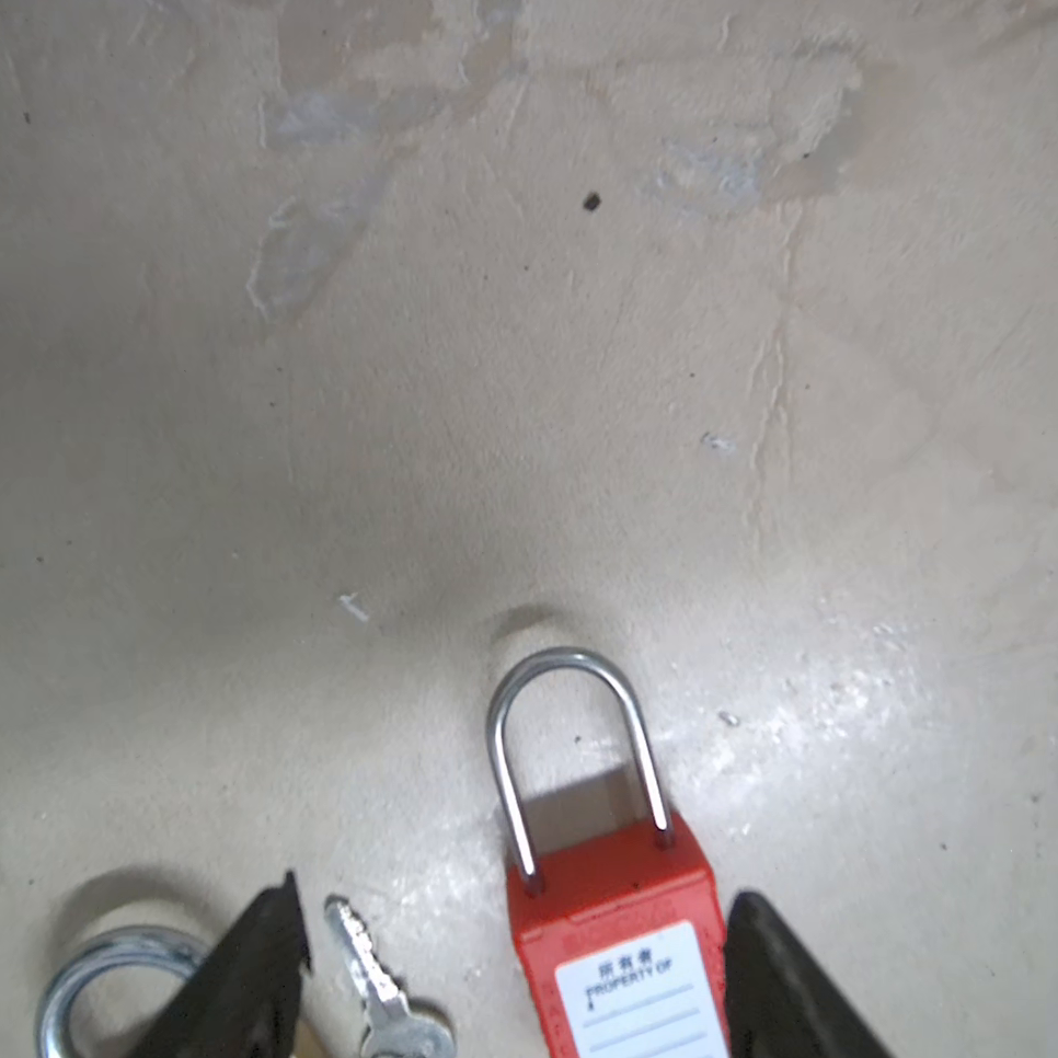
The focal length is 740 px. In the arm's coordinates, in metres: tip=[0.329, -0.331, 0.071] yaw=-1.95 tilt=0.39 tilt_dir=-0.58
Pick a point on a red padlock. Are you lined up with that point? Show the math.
Red padlock: pixel (625, 1008)
Going straight down, the gripper lands at: (486, 768)
Gap right in the image ~ 0.025 m
Gap up in the image ~ -0.038 m
Image right, in the arm's axes = (cos(yaw), sin(yaw)) = (cos(-1.95), sin(-1.95)) = (-0.370, -0.929)
Image up, in the arm's axes = (-sin(yaw), cos(yaw)) = (0.929, -0.370)
Move = gap right * image right + gap up * image up = 0.025 * (-0.370, -0.929) + (-0.038) * (0.929, -0.370) = (-0.045, -0.009) m
New position = tip + move = (0.329, -0.331) + (-0.045, -0.009) = (0.284, -0.340) m
Distance to move = sqrt((-0.045)**2 + (-0.009)**2) = 0.046 m
Lined up (within 0.02 m)? 0.046 >= 0.02, so no
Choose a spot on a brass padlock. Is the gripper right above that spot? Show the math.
Brass padlock: pixel (108, 1002)
Going straight down, the gripper lands at: (486, 768)
Gap right in the image ~ -0.077 m
Gap up in the image ~ -0.046 m
Image right, in the arm's axes = (cos(yaw), sin(yaw)) = (cos(-1.95), sin(-1.95)) = (-0.370, -0.929)
Image up, in the arm's axes = (-sin(yaw), cos(yaw)) = (0.929, -0.370)
Move = gap right * image right + gap up * image up = -0.077 * (-0.370, -0.929) + (-0.046) * (0.929, -0.370) = (-0.014, 0.089) m
New position = tip + move = (0.329, -0.331) + (-0.014, 0.089) = (0.315, -0.242) m
Distance to move = sqrt((-0.014)**2 + 0.089**2) = 0.090 m
Lined up (within 0.02 m)? 0.090 >= 0.02, so no
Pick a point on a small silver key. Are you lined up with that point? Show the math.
Small silver key: pixel (388, 1002)
Going straight down, the gripper lands at: (486, 768)
Gap right in the image ~ -0.021 m
Gap up in the image ~ -0.047 m
Image right, in the arm's axes = (cos(yaw), sin(yaw)) = (cos(-1.95), sin(-1.95)) = (-0.370, -0.929)
Image up, in the arm's axes = (-sin(yaw), cos(yaw)) = (0.929, -0.370)
Move = gap right * image right + gap up * image up = -0.021 * (-0.370, -0.929) + (-0.047) * (0.929, -0.370) = (-0.036, 0.037) m
New position = tip + move = (0.329, -0.331) + (-0.036, 0.037) = (0.293, -0.294) m
Distance to move = sqrt((-0.036)**2 + 0.037**2) = 0.052 m
Lined up (within 0.02 m)? 0.052 >= 0.02, so no
